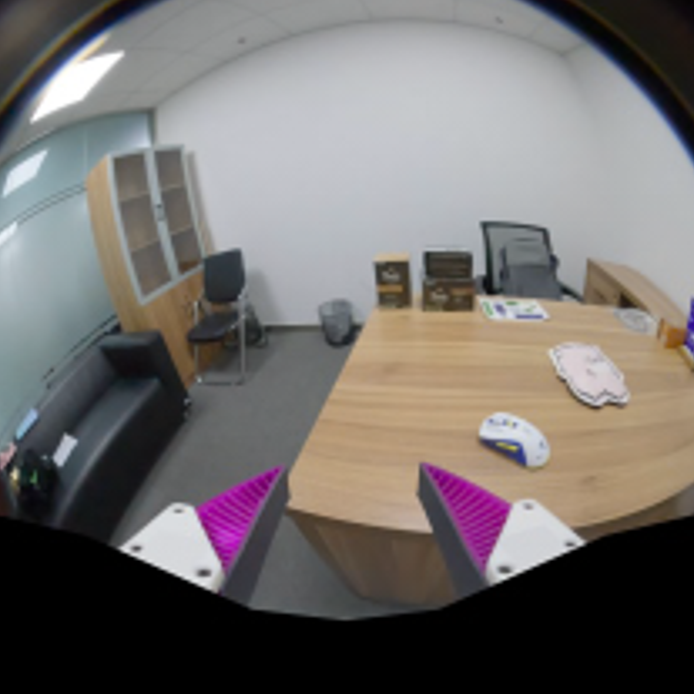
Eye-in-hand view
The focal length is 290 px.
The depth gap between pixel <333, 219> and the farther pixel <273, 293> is 0.4 meters.
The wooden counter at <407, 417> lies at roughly 0.5 meters from the camera.
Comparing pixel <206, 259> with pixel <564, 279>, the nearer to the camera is pixel <564, 279>.
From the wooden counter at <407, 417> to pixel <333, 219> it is 1.8 meters.
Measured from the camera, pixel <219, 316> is 2.1 meters away.
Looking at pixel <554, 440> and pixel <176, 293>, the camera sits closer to pixel <554, 440>.
